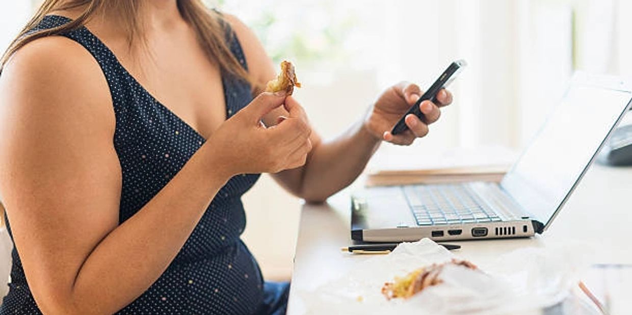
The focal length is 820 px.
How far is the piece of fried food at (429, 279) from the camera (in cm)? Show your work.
Opposite edges: (384, 296), (467, 260)
Actual size ~ 8.5 cm
Size in pixels = sqrt((467 - 384)**2 + (296 - 260)**2) = 90 px
Distance from the camera = focal length * actual size / size in pixels = 820 * 8.5 / 90 = 77.4 cm
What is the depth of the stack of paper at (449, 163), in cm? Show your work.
Opposite edges: (368, 168), (512, 163)
Actual size ~ 25.4 cm
Size in pixels = sqrt((512 - 368)**2 + (168 - 163)**2) = 144 px
Distance from the camera = focal length * actual size / size in pixels = 820 * 25.4 / 144 = 144.6 cm
